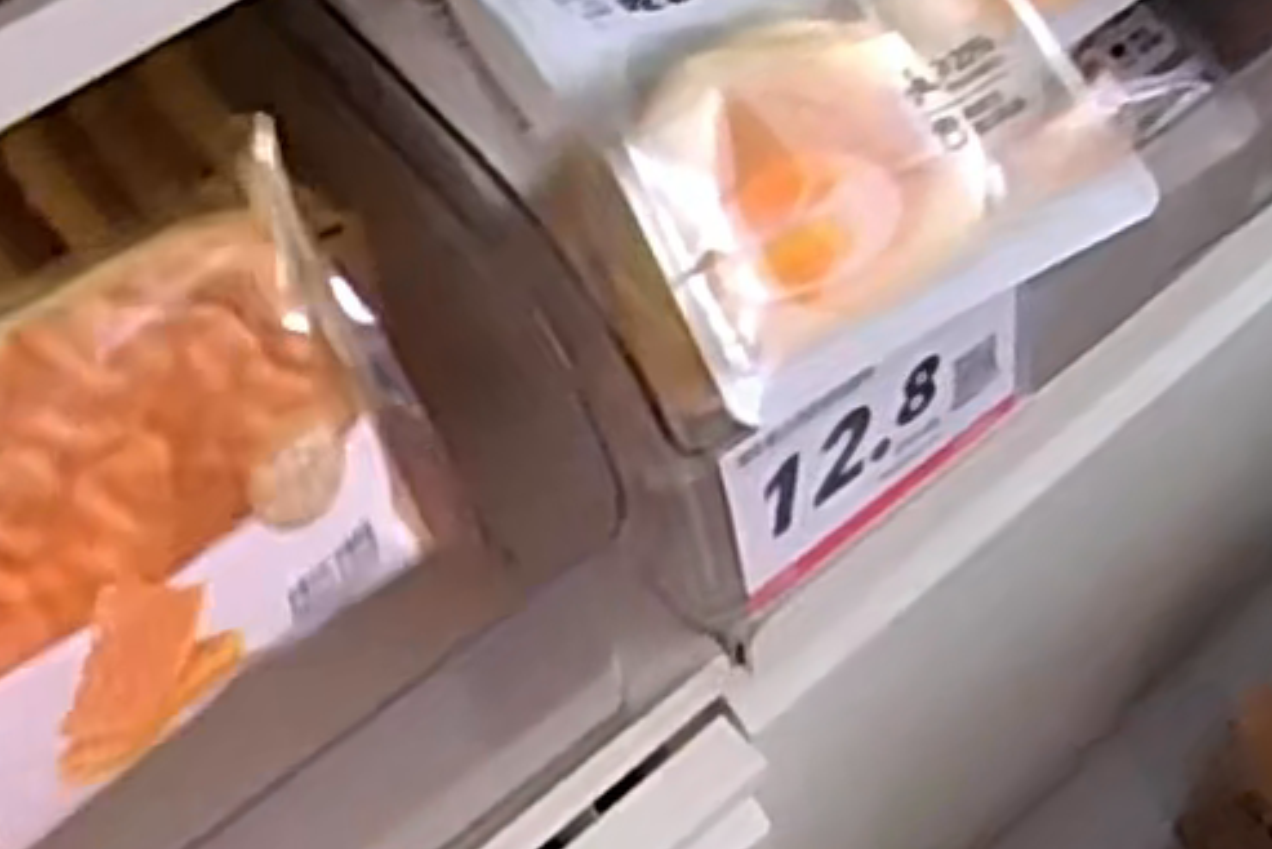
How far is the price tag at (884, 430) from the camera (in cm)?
43.8
